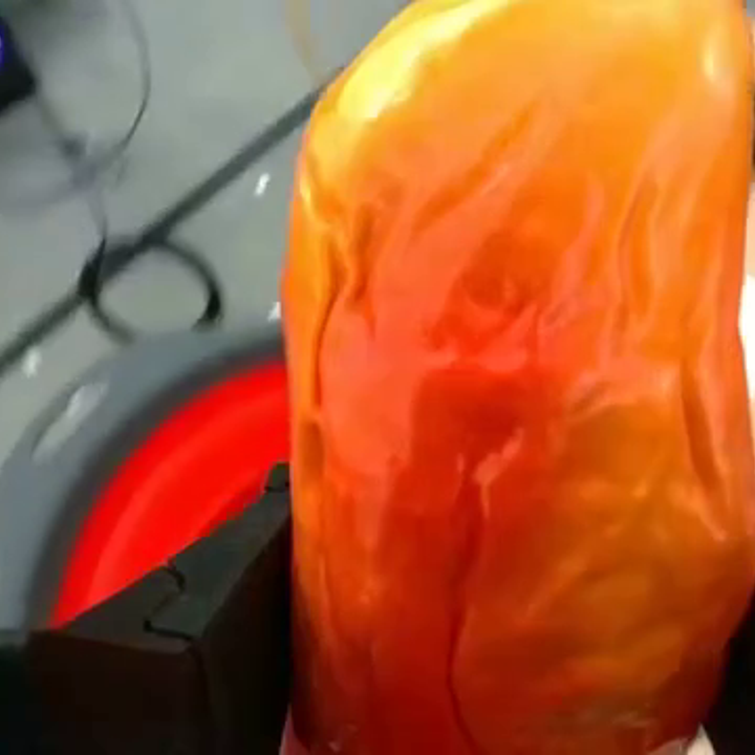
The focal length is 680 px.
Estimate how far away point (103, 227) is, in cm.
179.7
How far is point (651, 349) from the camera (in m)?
0.066
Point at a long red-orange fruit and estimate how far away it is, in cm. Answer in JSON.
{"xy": [527, 378], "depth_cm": 6.5}
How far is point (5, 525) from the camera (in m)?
0.214
